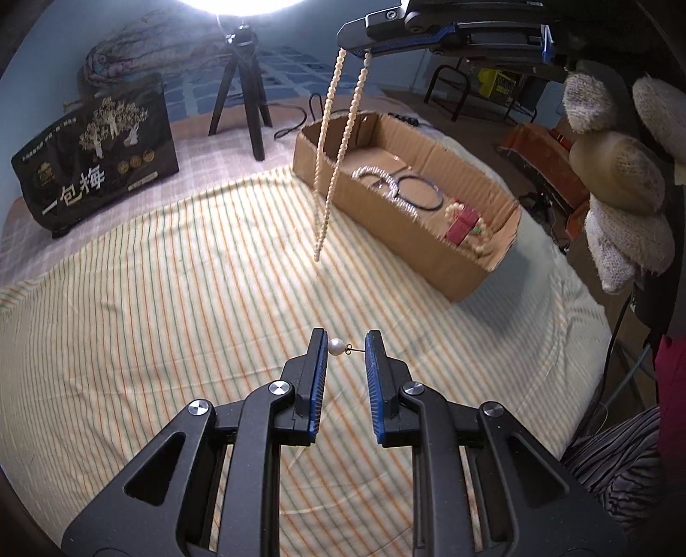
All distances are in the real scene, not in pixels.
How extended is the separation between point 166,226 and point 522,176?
1.81 m

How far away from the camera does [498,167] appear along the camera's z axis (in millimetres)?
1289

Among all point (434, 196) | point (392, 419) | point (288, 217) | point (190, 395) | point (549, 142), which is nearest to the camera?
point (392, 419)

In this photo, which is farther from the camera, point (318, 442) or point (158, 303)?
point (158, 303)

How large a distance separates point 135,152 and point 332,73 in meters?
0.79

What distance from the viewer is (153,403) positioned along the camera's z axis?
0.484 ft

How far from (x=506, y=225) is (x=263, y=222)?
304 millimetres

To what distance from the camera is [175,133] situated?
13.90 inches

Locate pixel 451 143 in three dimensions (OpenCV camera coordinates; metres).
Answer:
(0.224, -0.265, 0.472)

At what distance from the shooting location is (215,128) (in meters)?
0.36

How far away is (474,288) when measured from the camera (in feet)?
0.75

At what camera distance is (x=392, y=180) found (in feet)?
1.09

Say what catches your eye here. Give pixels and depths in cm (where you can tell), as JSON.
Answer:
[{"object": "pearl earring", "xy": [337, 346], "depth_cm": 12.7}, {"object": "bead necklace", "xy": [347, 137]}, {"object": "cardboard box", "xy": [412, 240], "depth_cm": 24.1}, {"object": "striped cloth", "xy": [172, 321], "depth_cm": 19.0}]

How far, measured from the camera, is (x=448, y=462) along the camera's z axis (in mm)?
48

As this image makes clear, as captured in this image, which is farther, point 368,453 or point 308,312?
point 308,312

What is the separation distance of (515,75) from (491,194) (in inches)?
94.60

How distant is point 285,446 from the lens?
0.16 meters

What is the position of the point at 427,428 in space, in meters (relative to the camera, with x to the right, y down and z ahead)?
(0.023, 0.044, 0.062)
